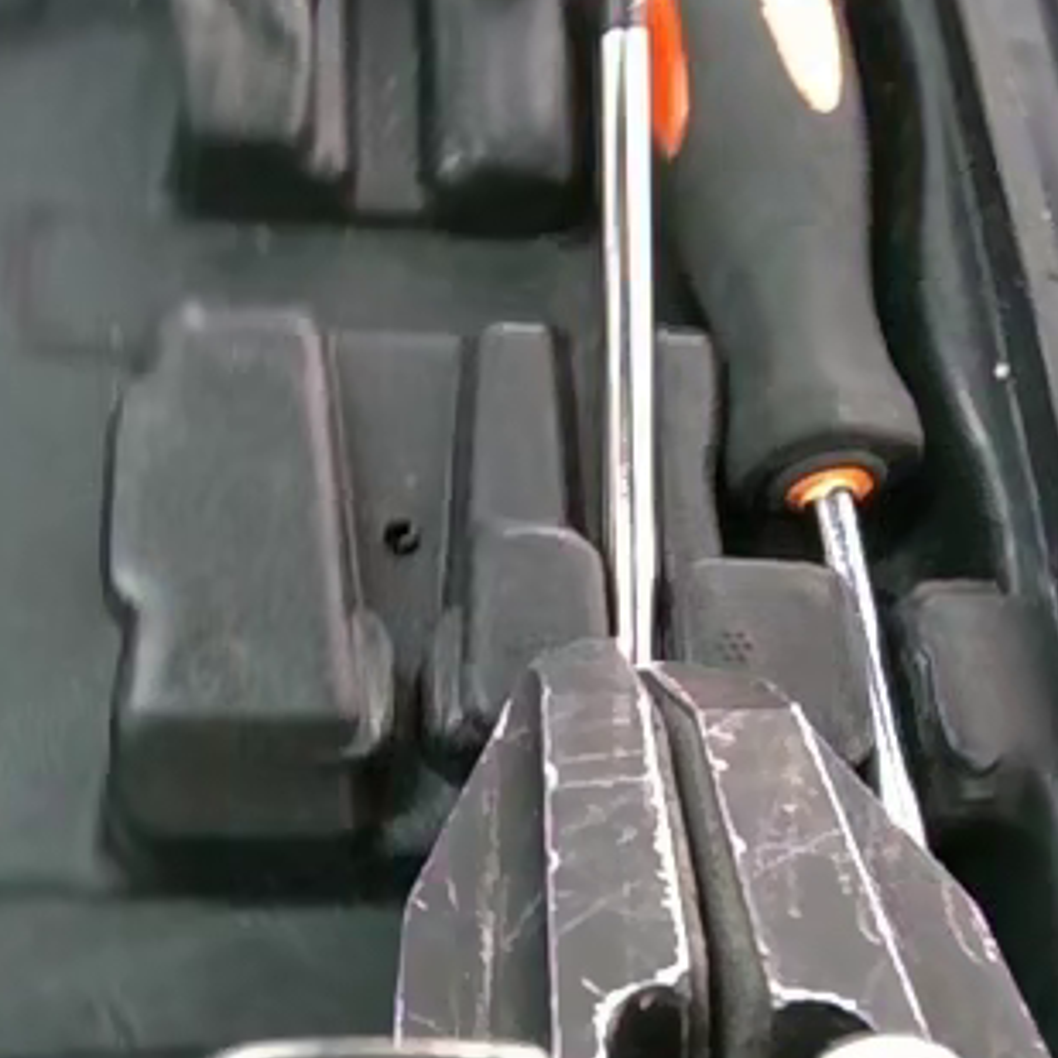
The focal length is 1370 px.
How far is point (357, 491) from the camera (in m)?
0.130
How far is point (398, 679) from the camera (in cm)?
11.9
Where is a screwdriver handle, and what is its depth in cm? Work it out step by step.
Location: (751, 66)
Opposite edges: (662, 191), (864, 154)
Size in pixels = sqrt((864 - 662)^2 + (191 - 154)^2) = 205 px
Real size: about 2.1 cm
Distance from the camera = focal length * real size / size in pixels = 1370 * 2.1 / 205 = 14.0 cm
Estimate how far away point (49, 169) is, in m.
0.149
